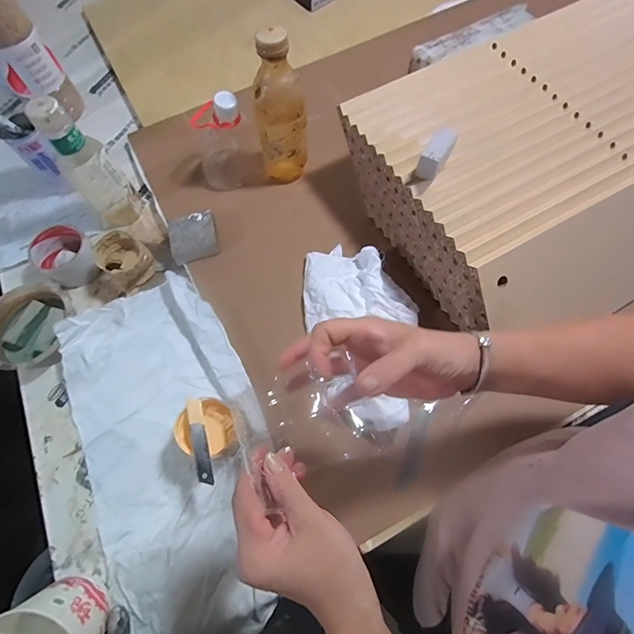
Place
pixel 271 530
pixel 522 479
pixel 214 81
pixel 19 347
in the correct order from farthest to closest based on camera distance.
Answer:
1. pixel 214 81
2. pixel 19 347
3. pixel 522 479
4. pixel 271 530

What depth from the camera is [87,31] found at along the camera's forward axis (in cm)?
82.8

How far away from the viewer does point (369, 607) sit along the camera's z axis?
0.856 feet

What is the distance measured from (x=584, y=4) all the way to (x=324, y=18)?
19.15 inches

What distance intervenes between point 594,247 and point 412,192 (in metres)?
0.29

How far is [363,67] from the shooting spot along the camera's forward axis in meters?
0.76

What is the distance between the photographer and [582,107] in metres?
0.51

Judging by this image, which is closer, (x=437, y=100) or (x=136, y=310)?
(x=437, y=100)

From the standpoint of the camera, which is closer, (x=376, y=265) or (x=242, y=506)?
(x=242, y=506)

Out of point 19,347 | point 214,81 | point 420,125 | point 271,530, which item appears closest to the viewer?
point 271,530

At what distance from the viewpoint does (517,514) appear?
280mm

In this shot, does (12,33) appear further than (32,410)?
Yes

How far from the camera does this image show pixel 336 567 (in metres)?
0.26

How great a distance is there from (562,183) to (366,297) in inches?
10.86

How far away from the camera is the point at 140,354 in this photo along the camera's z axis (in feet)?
1.82

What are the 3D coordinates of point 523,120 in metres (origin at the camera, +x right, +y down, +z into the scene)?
(0.277, -0.264, 0.516)

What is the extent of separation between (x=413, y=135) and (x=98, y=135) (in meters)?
0.59

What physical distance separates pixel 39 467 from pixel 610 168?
2.688 ft

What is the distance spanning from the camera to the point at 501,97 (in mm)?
534

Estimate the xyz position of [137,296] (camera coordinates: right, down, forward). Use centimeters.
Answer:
(-27.1, -3.1, 57.9)

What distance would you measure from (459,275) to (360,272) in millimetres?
135

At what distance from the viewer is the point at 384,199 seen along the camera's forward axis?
53.7cm

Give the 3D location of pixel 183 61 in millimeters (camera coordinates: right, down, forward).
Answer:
(-269, -517, 776)
